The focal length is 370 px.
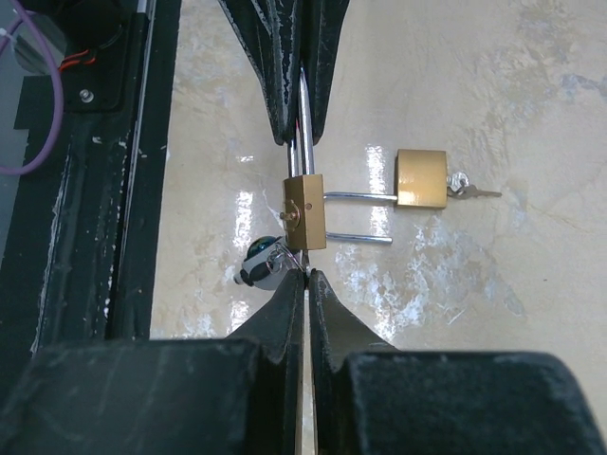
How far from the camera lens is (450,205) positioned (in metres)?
0.35

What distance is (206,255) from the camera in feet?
1.16

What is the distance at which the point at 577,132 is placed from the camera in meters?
0.36

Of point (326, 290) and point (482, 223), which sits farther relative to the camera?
point (482, 223)

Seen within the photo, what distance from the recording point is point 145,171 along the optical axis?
1.257ft

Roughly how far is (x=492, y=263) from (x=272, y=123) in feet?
0.89

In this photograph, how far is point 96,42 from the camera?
1.304 feet

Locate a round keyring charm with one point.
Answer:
(259,266)

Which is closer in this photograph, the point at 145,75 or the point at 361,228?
the point at 361,228

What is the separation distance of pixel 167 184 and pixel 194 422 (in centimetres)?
37.7

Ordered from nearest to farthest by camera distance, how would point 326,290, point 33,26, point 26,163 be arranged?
point 326,290
point 33,26
point 26,163

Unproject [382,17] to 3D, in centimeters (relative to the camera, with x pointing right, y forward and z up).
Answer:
(7.9, 41.0, 23.9)

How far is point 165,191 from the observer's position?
37.4 centimetres

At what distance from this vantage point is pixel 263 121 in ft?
1.27

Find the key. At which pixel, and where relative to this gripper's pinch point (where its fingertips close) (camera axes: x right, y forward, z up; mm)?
(303,268), offset (-1, -1, 4)

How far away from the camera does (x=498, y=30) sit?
39.7cm

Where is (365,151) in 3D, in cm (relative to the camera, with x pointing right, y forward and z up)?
(5.4, 37.1, 8.2)

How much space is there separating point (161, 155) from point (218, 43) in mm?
145

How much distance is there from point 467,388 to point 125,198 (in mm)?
403
